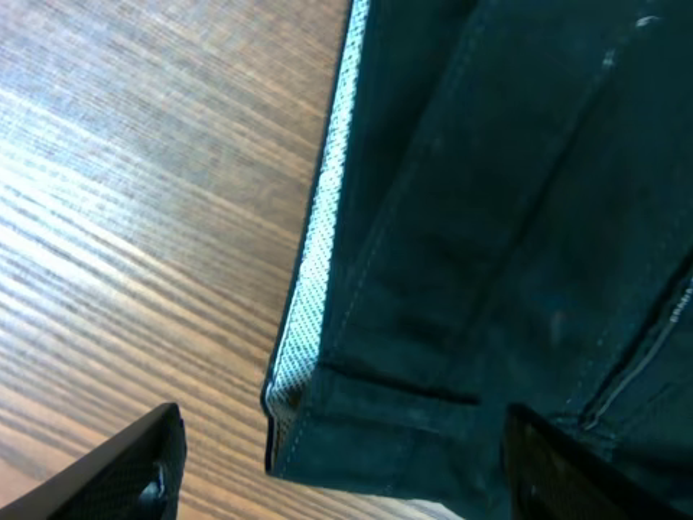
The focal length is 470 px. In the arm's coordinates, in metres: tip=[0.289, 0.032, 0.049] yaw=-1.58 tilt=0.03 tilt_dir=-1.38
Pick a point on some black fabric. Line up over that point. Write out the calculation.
Black fabric: at (569, 269)
Where the gripper would land: (339, 295)
Gap right in the image ≈ 0.071 m
Gap up in the image ≈ 0.008 m
Image right, in the arm's axes = (cos(yaw), sin(yaw)) = (cos(-1.58), sin(-1.58)) = (-0.009, -1.000)
Image up, in the arm's axes = (-sin(yaw), cos(yaw)) = (1.000, -0.009)
Move = gap right * image right + gap up * image up = 0.071 * (-0.009, -1.000) + 0.008 * (1.000, -0.009) = (0.007, -0.071) m
Target = tip + move = (0.289, 0.032) + (0.007, -0.071) = (0.296, -0.039) m
Length of the move = sqrt(0.007^2 + (-0.071)^2) = 0.071 m
Lined up before moving (within 0.02 m)? 0.071 >= 0.02, so no
